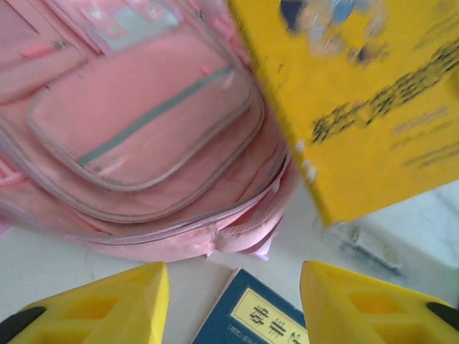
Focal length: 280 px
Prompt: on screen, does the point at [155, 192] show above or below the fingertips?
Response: above

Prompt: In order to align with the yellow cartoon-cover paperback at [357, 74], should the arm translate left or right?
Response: right

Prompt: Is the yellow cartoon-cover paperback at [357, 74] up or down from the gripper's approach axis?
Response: up

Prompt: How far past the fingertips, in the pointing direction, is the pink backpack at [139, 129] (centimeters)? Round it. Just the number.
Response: 18

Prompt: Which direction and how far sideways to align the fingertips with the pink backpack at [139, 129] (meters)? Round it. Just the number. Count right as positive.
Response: -0.09

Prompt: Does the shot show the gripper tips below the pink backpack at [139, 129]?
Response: yes

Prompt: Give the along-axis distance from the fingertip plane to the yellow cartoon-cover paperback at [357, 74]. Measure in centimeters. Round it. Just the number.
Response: 12

